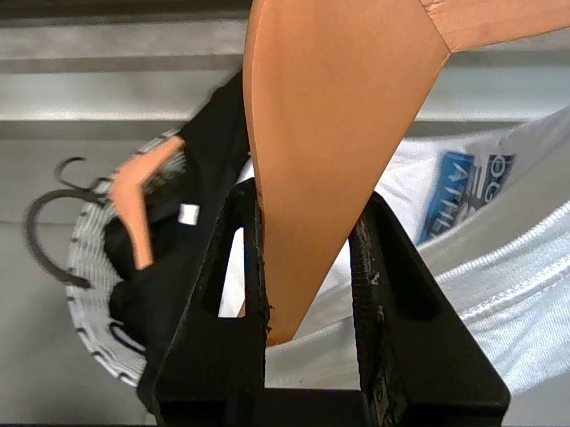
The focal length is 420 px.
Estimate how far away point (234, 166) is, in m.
0.54
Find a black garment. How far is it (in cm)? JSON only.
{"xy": [149, 296], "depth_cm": 49.5}
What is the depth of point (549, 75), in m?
0.76
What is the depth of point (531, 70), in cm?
74.8
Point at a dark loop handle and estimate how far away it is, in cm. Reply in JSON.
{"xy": [64, 276], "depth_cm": 51.0}
